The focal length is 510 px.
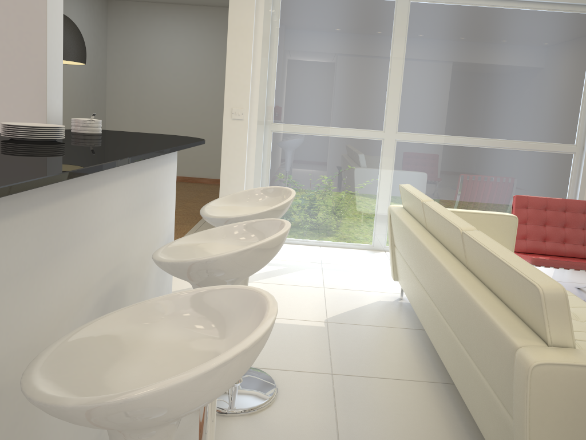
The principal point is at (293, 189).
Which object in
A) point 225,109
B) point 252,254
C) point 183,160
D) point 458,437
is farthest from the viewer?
point 183,160

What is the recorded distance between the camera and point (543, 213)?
444cm

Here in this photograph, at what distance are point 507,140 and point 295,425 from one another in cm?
403

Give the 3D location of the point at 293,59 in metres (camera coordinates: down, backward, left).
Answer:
(-1.34, -5.19, -0.01)

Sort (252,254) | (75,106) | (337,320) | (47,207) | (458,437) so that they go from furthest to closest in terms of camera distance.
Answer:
(75,106) > (337,320) > (458,437) > (252,254) > (47,207)

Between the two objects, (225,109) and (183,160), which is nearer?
(225,109)

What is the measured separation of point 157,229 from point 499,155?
416 centimetres

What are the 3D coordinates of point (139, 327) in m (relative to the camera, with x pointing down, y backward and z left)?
(0.29, -1.08, 0.33)

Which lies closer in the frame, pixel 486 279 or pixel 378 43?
pixel 486 279

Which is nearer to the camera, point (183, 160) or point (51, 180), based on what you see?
point (51, 180)

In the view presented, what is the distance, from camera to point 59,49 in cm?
249

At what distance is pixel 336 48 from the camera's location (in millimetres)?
5165

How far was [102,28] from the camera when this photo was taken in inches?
351

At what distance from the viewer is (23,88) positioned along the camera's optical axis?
2398 mm

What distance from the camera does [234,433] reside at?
2173mm

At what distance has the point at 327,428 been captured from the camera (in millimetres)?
2260

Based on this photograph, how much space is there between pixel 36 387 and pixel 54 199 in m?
0.57

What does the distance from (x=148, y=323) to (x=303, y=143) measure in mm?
4305

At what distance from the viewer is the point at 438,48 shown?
514 cm

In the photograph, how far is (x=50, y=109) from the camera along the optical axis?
2445 mm

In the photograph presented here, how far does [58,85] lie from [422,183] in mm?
3821

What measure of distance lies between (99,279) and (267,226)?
58cm

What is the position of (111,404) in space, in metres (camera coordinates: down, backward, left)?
(0.30, -0.71, 0.25)
